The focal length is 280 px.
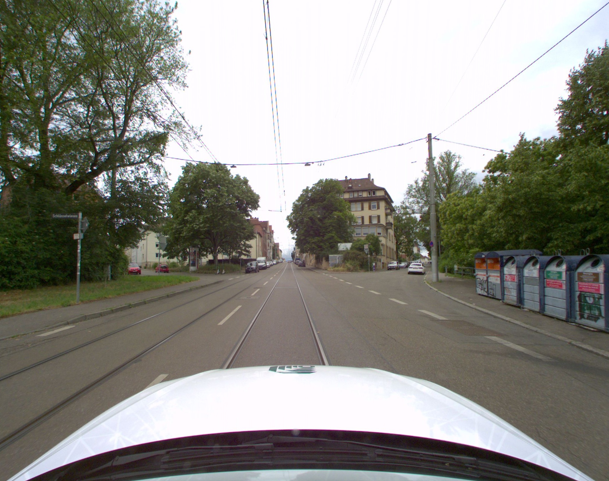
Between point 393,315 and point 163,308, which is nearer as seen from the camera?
point 393,315

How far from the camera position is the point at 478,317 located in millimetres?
8403

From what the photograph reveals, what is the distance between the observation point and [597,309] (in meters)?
6.58

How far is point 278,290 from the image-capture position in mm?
14634

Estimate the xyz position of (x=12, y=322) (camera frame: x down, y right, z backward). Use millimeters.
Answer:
(2061, -7449, -6614)

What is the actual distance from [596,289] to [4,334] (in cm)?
1333

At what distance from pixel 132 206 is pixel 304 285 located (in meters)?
10.8

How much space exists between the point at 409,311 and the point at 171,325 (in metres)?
6.94

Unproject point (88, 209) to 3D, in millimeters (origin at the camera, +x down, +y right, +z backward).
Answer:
(-1575, -11033, -13839)

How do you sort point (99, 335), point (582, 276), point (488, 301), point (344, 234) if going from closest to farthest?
point (99, 335)
point (582, 276)
point (488, 301)
point (344, 234)

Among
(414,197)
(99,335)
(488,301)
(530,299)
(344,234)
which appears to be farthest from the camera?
(344,234)

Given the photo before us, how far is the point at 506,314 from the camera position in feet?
28.0

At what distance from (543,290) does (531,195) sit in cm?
574

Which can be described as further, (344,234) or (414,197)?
(344,234)

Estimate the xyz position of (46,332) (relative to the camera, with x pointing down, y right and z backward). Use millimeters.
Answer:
(2128, -6090, -6154)

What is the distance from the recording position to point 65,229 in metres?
13.1

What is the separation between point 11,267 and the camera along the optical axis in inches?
439

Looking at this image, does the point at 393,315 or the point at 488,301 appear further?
the point at 488,301

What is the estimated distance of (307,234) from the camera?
52680 millimetres

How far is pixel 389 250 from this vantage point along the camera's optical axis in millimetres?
69625

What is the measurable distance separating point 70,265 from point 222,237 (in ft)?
103

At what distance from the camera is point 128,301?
10.0m

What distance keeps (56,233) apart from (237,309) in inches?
438
